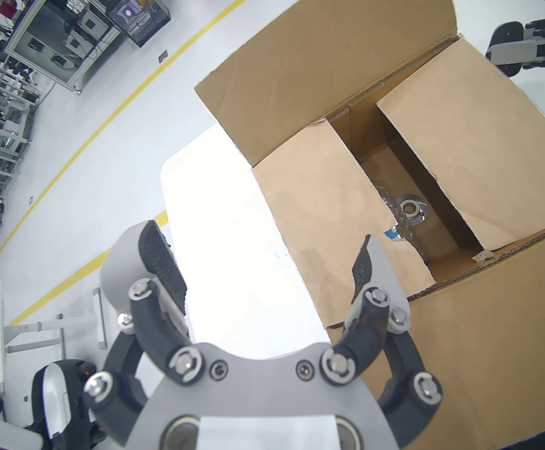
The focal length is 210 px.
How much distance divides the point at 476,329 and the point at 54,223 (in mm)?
3240

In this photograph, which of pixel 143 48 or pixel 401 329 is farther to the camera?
pixel 143 48

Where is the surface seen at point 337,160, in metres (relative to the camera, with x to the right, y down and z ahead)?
(0.088, -0.080, 0.246)

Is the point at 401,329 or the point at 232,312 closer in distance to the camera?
the point at 401,329

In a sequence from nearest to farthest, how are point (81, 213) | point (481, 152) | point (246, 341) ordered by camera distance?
point (481, 152)
point (246, 341)
point (81, 213)

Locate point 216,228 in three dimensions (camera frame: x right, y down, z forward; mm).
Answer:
(-119, 3, 501)

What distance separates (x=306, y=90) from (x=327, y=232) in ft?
0.585

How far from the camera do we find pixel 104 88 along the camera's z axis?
7.208ft

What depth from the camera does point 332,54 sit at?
0.226 m

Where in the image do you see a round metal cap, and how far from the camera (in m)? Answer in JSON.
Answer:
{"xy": [409, 209], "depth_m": 0.338}

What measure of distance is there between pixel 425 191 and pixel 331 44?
0.268 metres

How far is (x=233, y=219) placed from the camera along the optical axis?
48.6 cm

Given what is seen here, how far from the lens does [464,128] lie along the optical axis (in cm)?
21.4

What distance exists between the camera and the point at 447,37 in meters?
0.209

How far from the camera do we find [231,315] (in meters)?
0.446

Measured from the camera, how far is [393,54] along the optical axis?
0.224 m

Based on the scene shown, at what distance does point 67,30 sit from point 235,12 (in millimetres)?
2237

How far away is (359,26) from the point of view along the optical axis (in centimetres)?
20.9
